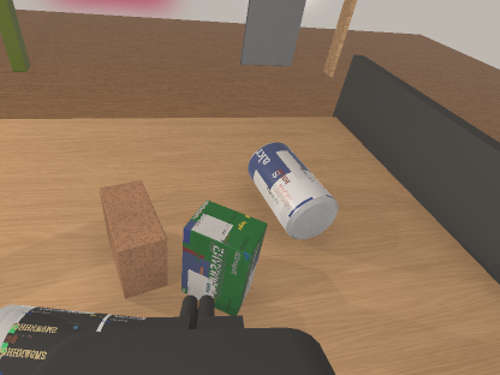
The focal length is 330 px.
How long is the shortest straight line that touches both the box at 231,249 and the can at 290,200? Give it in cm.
7
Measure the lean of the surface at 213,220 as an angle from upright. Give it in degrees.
90
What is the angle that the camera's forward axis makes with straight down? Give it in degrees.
52
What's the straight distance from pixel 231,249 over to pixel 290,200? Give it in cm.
14
